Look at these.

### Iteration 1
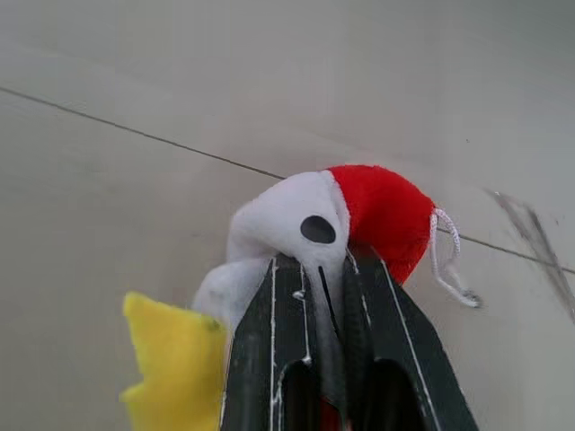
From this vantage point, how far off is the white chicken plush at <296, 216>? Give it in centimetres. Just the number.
8.5


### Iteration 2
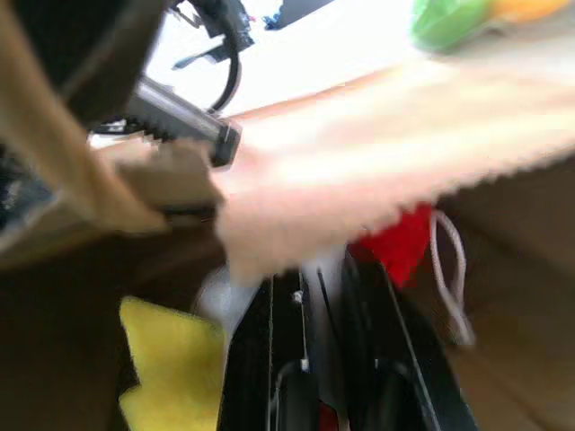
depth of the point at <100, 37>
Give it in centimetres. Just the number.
7.3

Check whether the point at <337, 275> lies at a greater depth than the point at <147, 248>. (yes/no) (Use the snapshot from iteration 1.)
No.


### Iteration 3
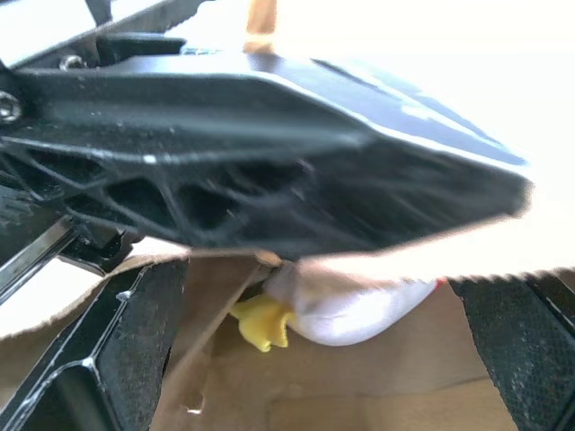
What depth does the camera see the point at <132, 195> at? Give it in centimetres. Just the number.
5.9

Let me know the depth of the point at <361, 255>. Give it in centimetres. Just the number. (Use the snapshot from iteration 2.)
7.8

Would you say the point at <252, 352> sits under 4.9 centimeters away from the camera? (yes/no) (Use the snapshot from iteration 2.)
No.

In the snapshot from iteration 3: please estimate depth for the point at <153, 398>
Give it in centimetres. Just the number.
7.4

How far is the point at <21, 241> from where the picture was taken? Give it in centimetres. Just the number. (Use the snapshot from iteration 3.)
6.7

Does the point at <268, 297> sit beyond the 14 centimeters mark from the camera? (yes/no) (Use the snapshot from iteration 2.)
No.

